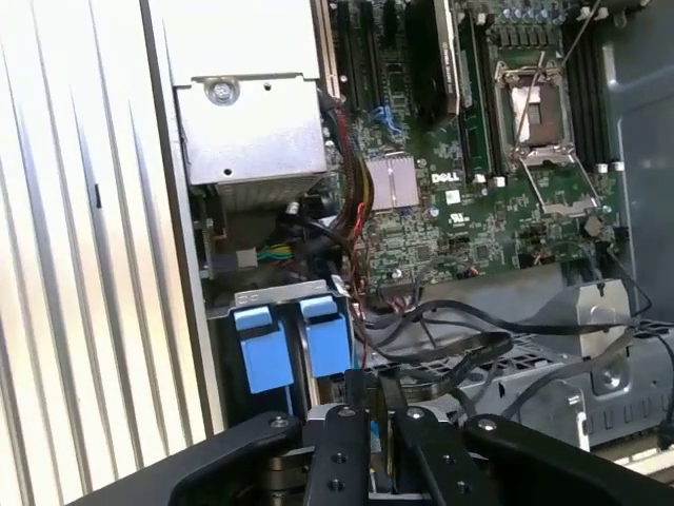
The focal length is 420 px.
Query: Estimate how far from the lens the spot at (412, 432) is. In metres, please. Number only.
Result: 0.094
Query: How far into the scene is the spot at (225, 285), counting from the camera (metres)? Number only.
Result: 0.217
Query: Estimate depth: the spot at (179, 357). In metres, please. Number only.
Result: 0.340
